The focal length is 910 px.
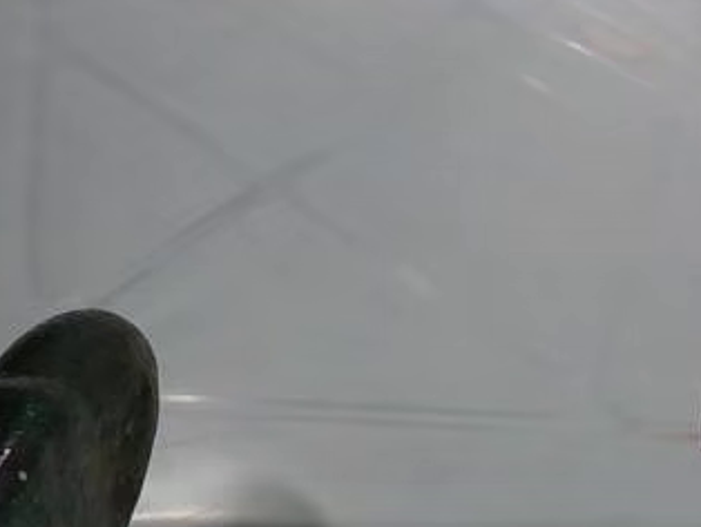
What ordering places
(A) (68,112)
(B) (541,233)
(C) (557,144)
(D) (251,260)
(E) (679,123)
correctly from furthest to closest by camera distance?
(E) (679,123) > (C) (557,144) > (B) (541,233) > (A) (68,112) > (D) (251,260)

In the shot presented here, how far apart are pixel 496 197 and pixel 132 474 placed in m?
0.226

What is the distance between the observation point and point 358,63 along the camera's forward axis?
0.373m

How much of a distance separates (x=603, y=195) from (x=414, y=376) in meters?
0.163

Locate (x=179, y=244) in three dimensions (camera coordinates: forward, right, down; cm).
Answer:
(22.1, -4.1, -0.4)

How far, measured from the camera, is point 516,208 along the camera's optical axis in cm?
30.3

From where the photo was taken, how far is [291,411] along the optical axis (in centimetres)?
18.4

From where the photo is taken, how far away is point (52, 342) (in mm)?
89

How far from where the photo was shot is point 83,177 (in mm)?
231

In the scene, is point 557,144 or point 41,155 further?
point 557,144

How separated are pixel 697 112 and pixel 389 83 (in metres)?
0.216

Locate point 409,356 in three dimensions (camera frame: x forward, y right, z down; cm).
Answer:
(21.4, 1.4, 2.2)

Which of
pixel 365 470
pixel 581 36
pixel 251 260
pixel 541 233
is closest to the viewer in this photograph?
pixel 365 470

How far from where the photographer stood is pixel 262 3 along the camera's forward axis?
0.397 meters

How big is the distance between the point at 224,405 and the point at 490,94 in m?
0.252

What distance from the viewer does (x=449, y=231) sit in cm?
27.3

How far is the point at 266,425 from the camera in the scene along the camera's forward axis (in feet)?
0.587

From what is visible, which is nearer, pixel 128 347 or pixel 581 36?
pixel 128 347

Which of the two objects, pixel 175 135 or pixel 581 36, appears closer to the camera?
pixel 175 135

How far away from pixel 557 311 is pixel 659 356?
32mm

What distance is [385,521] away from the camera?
168 millimetres

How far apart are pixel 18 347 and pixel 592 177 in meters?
0.295

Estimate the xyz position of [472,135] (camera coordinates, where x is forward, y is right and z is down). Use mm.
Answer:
(348, 47, -49)
